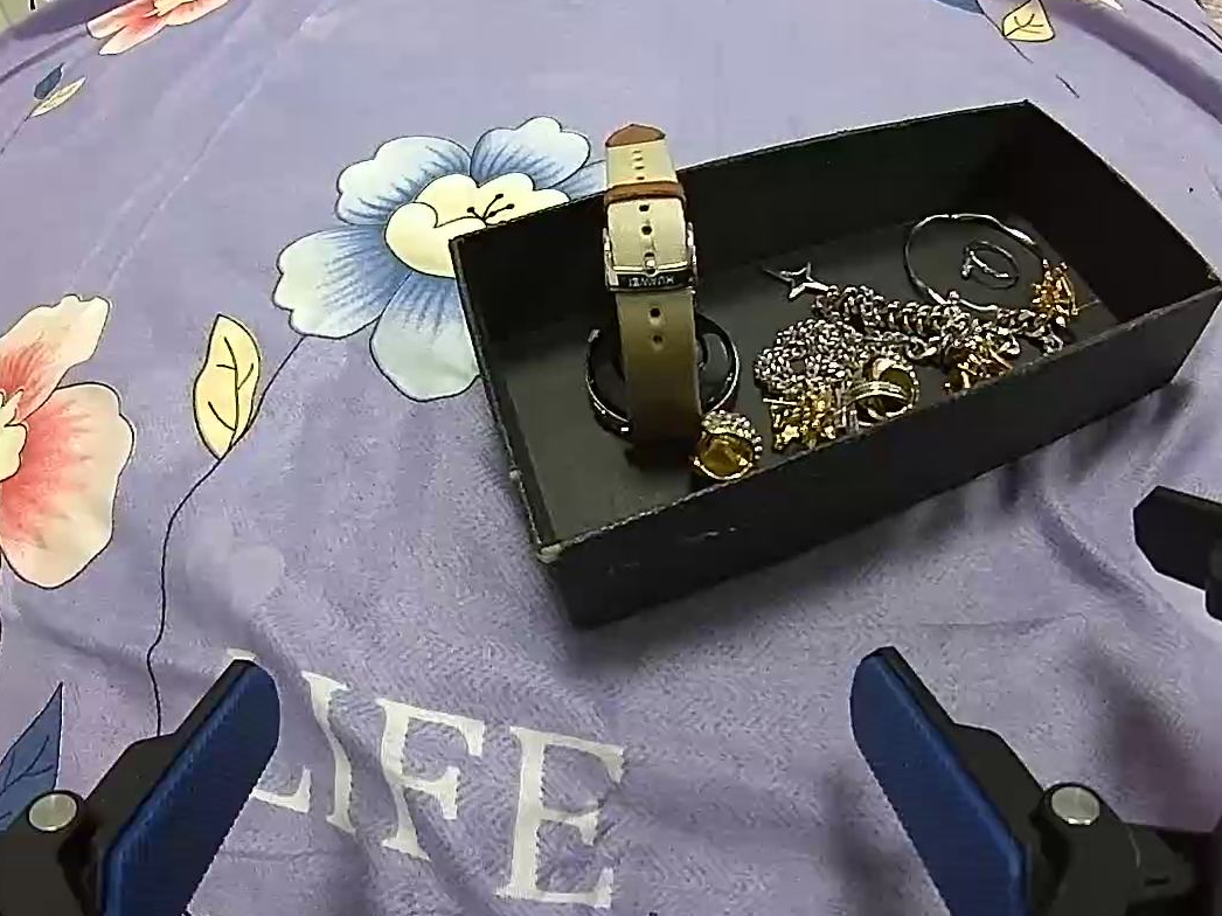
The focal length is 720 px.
Question: Is the tan-strapped watch over 1.3 inches wide?
[1] Yes
[2] No
Answer: 2

Question: Which is it in the photo: is the box at column 627, row 533 up or down from the tan-strapped watch?
[1] up
[2] down
Answer: 2

